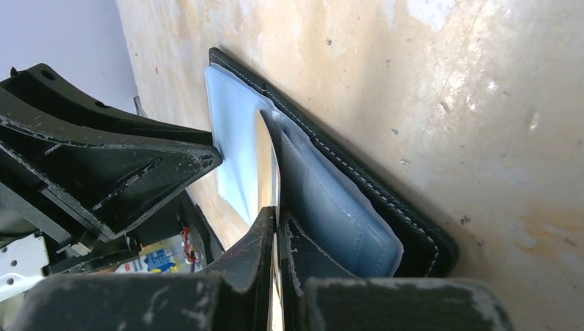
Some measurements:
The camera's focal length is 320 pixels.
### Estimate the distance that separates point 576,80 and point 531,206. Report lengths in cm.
2.5

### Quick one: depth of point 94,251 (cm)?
34.3

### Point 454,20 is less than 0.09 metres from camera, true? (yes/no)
yes

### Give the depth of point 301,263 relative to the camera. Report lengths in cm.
8.2

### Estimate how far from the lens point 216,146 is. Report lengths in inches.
7.8

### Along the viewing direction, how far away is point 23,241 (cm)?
33.7

